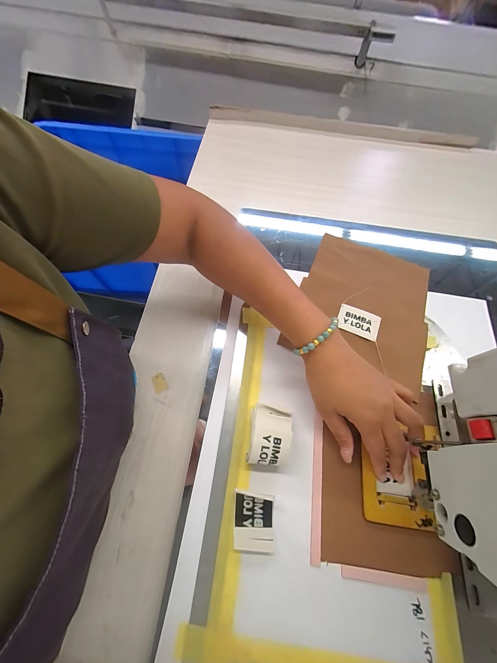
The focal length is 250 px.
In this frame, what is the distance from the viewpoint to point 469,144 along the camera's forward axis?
21.90 inches

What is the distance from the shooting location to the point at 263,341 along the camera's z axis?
0.340m

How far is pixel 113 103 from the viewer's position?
0.863 meters

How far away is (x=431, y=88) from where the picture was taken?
2.505ft

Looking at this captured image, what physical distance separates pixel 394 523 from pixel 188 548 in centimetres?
22.1

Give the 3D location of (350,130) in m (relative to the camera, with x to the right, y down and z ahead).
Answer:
(0.231, -0.456, 0.562)

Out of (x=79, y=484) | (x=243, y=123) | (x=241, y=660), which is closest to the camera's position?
(x=79, y=484)

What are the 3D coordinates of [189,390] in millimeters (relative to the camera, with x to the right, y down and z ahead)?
(-78, 79, 331)

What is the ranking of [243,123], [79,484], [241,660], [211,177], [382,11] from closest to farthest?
1. [79,484]
2. [241,660]
3. [211,177]
4. [243,123]
5. [382,11]

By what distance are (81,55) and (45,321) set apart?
1186 millimetres

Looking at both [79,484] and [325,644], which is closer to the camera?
[79,484]

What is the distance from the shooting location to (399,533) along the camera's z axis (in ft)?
0.855

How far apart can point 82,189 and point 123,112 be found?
100.2 centimetres

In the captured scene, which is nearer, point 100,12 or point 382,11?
point 100,12

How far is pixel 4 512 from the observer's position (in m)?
0.153

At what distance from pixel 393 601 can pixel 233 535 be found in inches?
6.50

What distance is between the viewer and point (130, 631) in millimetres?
235

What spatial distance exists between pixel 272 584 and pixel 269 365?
22.1 centimetres

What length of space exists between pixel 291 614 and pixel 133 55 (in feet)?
4.414

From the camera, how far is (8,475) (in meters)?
0.158

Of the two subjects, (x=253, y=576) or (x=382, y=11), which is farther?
(x=382, y=11)

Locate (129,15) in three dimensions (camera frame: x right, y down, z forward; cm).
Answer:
(-36.1, -96.3, 75.5)

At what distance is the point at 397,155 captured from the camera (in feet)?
1.821
